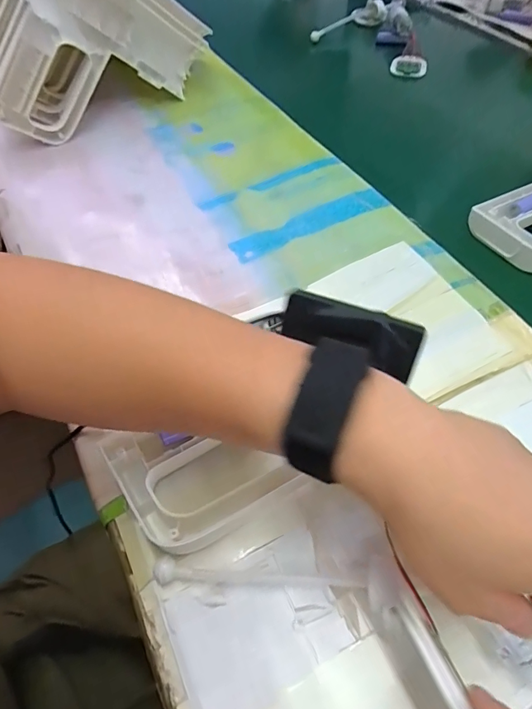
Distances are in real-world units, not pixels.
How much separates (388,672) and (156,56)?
63.9 centimetres

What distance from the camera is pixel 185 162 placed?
49.9cm

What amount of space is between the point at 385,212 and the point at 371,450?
0.332m

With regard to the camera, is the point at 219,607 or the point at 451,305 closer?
the point at 219,607

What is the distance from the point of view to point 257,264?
0.409 meters

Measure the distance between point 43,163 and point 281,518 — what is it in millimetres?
462

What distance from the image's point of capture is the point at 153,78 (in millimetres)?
537

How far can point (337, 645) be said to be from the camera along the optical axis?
0.239 meters

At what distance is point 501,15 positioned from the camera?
28.03 inches

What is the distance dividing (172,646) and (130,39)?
0.592m

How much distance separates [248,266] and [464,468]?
28.7 centimetres

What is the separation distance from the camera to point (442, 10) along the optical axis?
741mm

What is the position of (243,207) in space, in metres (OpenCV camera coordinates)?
(-0.023, -0.152, 0.458)

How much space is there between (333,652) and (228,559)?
75 millimetres

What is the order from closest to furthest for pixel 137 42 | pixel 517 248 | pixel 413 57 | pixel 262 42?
pixel 517 248 → pixel 137 42 → pixel 413 57 → pixel 262 42

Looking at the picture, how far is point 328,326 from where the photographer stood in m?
0.200

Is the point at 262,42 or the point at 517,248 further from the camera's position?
the point at 262,42

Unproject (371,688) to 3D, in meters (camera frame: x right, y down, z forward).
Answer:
(0.054, 0.173, 0.229)

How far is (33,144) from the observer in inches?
20.07

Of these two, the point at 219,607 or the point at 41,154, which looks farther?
the point at 41,154

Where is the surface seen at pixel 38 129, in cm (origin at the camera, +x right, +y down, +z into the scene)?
(-25.6, -25.4, 50.0)

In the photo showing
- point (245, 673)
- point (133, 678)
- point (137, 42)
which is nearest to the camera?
point (245, 673)

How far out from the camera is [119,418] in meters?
0.218
